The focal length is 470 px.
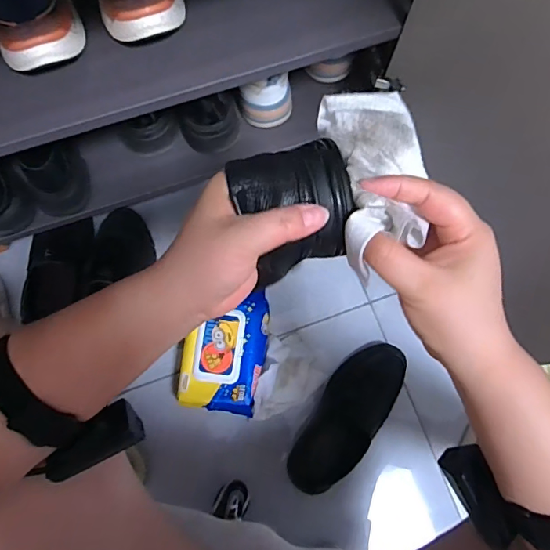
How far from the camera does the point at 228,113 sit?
2.269 ft

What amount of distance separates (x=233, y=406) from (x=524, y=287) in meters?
0.435

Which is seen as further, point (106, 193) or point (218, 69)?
point (106, 193)

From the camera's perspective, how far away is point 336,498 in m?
0.724

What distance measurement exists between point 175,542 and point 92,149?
531mm

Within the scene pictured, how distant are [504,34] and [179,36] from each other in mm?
366

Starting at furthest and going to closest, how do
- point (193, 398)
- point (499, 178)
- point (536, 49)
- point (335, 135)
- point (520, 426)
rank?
point (193, 398)
point (499, 178)
point (536, 49)
point (335, 135)
point (520, 426)

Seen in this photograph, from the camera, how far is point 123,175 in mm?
707

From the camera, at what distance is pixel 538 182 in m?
0.552

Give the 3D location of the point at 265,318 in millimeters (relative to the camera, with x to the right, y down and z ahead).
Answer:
(-14, 69, 745)

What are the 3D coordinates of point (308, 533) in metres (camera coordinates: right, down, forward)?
(0.050, 0.391, 0.706)

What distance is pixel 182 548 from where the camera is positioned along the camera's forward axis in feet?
1.586

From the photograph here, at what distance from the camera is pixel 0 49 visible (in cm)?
49.8

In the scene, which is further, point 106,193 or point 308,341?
point 308,341

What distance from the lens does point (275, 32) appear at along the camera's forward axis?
21.64 inches

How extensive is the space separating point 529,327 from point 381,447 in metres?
0.317

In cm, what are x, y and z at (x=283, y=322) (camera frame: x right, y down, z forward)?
(1.4, 8.1, 79.9)

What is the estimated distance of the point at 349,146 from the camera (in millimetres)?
300

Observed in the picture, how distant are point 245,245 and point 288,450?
574 millimetres

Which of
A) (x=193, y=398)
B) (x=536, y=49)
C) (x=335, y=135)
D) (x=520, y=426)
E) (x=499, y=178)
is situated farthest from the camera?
(x=193, y=398)

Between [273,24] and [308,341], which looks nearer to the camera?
[273,24]

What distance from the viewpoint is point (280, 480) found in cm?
74.1

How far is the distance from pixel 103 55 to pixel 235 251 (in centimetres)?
38.9
